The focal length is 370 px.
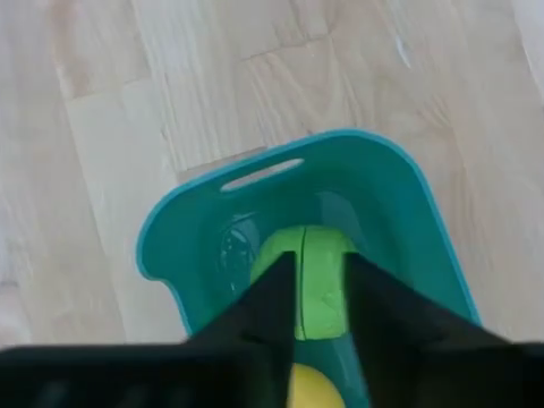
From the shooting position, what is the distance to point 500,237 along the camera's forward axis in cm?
17.5

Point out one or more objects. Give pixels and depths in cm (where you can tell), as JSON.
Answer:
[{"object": "lemon", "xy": [313, 389], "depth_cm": 14.2}, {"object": "tub", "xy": [422, 215]}, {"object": "lime", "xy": [319, 272], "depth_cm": 13.4}]

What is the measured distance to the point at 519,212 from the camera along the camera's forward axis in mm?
174

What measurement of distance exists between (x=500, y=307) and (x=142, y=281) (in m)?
0.18

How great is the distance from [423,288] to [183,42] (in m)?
0.16

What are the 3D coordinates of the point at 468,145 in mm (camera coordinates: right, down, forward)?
(97, -29, 177)

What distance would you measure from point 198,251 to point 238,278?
2.5 cm

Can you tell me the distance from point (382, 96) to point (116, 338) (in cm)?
17.9

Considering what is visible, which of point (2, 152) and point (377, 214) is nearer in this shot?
point (377, 214)

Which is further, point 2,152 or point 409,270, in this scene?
point 2,152

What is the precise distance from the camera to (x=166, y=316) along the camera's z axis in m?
0.18

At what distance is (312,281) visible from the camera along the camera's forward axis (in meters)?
0.13

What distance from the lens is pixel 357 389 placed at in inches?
6.85

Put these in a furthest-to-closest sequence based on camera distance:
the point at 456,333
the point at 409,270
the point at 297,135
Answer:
the point at 297,135
the point at 409,270
the point at 456,333

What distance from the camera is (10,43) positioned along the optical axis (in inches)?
7.50

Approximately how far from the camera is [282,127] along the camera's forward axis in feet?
0.60

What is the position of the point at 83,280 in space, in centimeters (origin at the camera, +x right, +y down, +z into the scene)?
(-9.4, 3.8, 18.6)

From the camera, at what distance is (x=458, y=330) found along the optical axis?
60 mm
